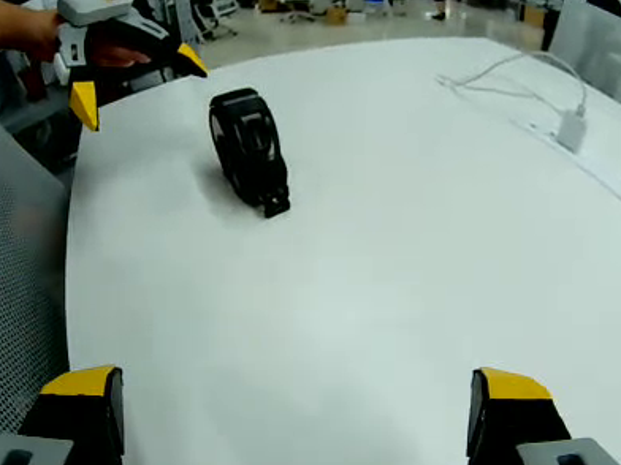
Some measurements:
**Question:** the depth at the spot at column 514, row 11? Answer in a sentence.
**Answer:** The camera sees the spot at column 514, row 11 at a depth of 3756 mm.

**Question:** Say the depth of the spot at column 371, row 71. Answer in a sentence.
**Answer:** In this image, the depth of the spot at column 371, row 71 is roughly 480 mm.

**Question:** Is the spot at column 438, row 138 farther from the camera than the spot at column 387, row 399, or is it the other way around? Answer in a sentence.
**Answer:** Of the spot at column 438, row 138 and the spot at column 387, row 399, the more remote from the camera is the spot at column 438, row 138.

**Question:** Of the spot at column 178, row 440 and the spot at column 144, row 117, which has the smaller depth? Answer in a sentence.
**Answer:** Measured from the camera, the closer of the spot at column 178, row 440 and the spot at column 144, row 117 is the spot at column 178, row 440.

